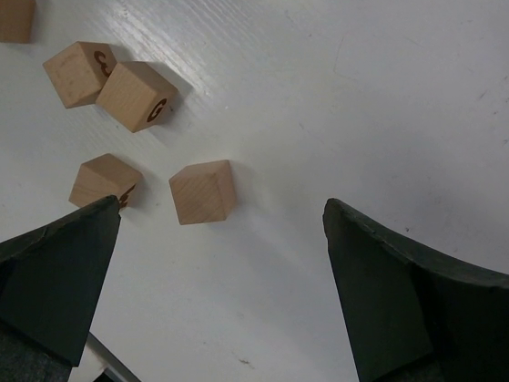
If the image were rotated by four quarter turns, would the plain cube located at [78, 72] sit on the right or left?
left
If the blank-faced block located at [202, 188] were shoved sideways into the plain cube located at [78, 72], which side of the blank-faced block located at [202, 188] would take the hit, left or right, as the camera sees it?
left
